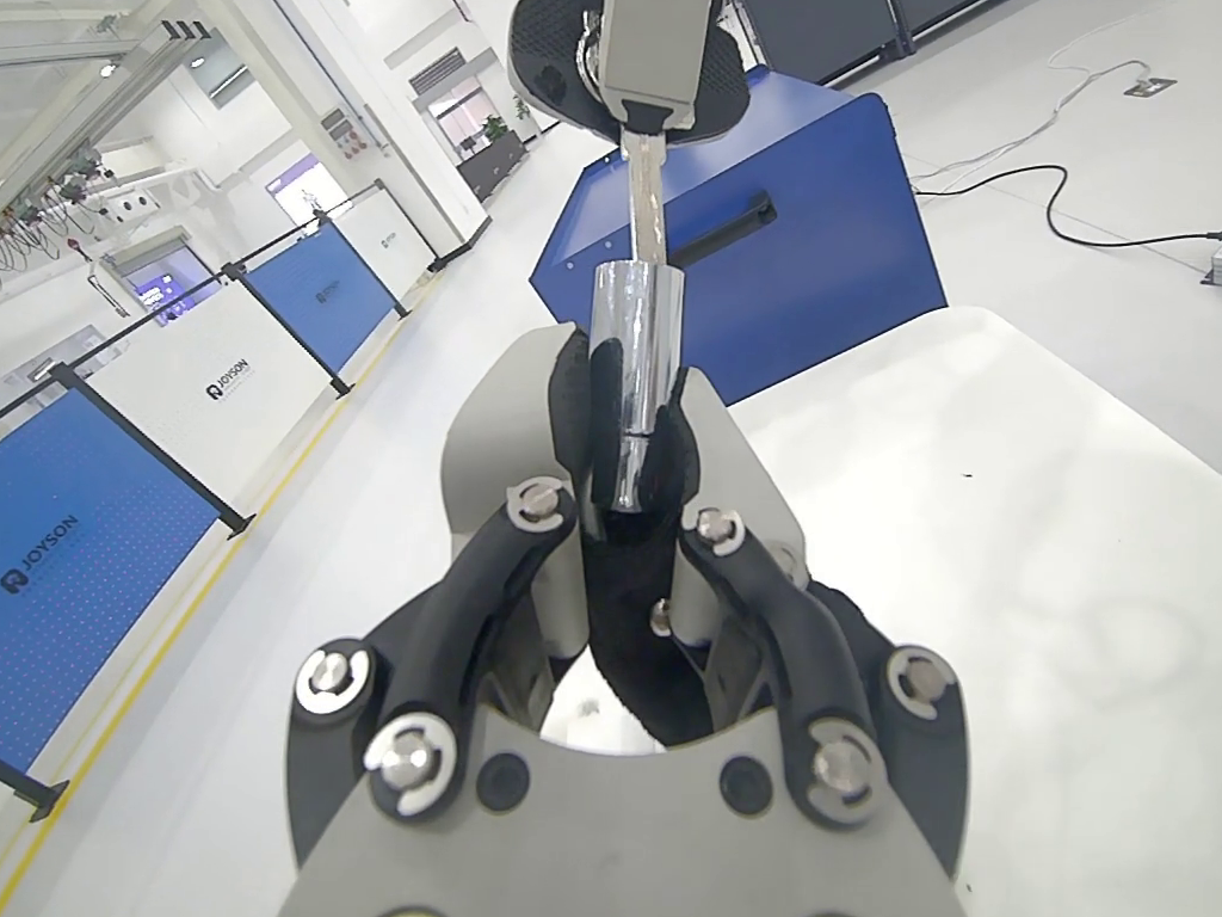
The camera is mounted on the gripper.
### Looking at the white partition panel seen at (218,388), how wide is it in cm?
Around 94.1 cm.

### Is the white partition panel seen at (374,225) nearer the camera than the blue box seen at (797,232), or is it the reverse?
The blue box.

